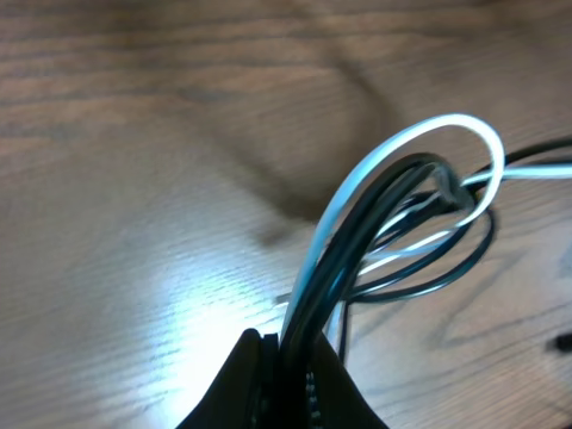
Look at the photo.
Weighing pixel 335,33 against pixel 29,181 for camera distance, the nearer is pixel 29,181.
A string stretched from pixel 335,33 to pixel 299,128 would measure 68 mm.
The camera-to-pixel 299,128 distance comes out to 264 mm.
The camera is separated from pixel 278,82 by 256 mm.
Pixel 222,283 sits 265 mm from the camera.
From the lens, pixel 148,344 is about 258 mm away.
